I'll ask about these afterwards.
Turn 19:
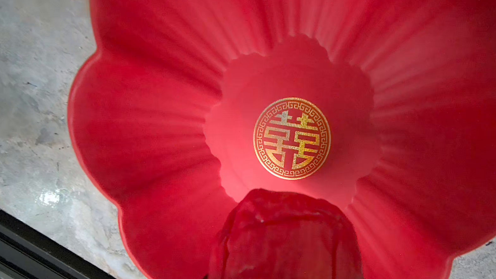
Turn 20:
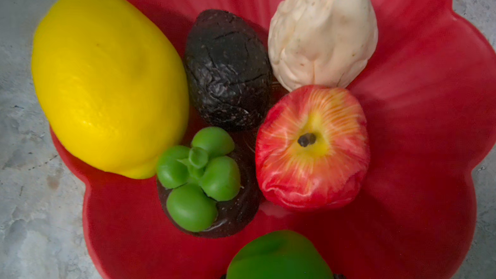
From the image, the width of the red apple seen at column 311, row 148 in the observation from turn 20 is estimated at 2.2 in.
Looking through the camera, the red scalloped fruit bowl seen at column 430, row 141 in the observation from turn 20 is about 5.4 in away.
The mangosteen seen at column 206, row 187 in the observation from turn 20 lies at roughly 4.1 in from the camera.
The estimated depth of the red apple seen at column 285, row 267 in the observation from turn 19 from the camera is 2.5 in.
